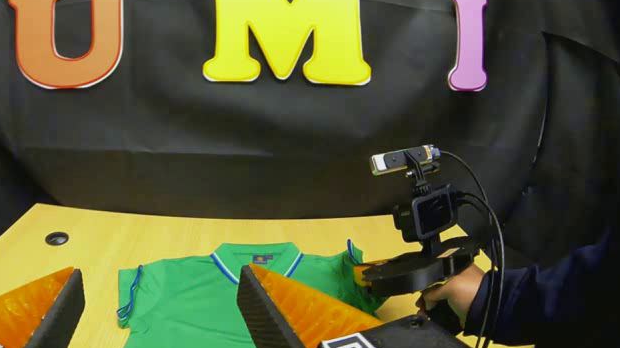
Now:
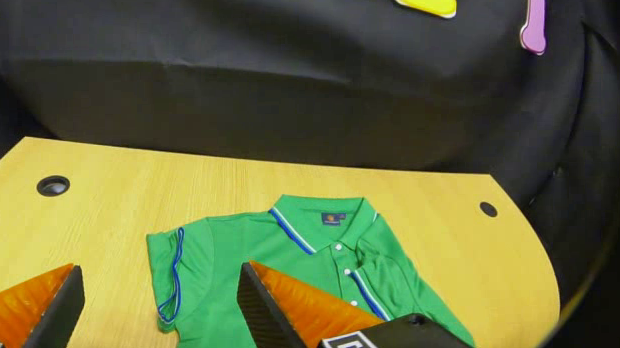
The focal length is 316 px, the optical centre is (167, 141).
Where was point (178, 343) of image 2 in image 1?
[128, 334]
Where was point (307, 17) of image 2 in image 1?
[234, 108]
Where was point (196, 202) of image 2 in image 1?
[158, 249]
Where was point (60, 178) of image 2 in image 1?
[62, 233]
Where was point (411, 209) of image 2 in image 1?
[338, 248]
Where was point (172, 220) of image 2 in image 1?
[138, 261]
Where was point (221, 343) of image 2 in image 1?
[159, 337]
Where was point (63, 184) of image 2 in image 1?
[64, 237]
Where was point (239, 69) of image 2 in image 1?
[186, 151]
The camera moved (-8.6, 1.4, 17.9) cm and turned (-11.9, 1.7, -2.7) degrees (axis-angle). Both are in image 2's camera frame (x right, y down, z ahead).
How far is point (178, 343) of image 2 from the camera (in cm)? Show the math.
Match in image 1: (128, 334)
Lens distortion: too large to triangulate
Depth ≈ 23.4 cm
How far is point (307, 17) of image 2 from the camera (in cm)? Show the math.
Match in image 1: (234, 108)
Lens distortion: too large to triangulate
Depth ≈ 39.7 cm
